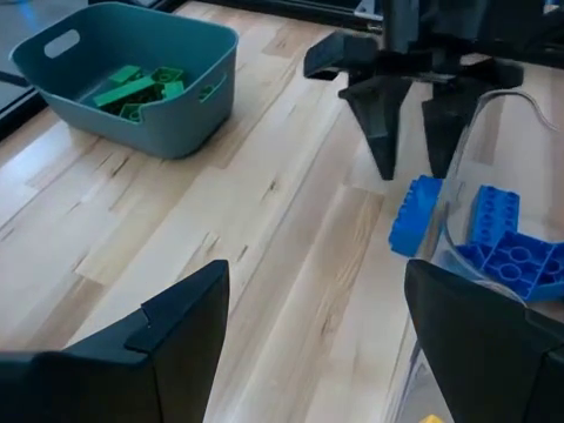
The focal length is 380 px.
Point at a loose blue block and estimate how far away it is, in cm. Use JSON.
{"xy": [416, 217], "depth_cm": 30.1}
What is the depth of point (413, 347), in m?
0.269
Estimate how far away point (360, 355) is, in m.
0.266
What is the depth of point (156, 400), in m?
0.066
